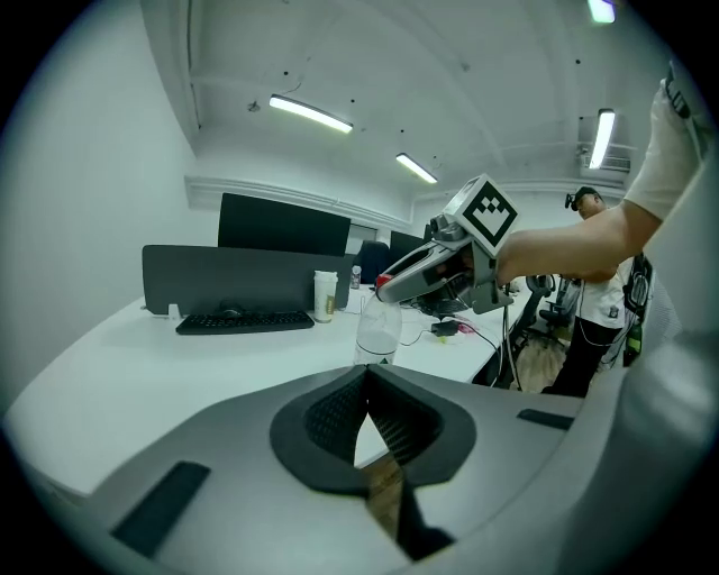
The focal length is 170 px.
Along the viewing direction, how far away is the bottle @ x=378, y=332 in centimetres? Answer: 24.2
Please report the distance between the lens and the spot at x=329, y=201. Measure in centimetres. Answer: 318.2
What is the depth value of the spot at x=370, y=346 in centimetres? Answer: 24.4
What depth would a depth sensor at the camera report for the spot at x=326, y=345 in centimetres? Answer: 47.5
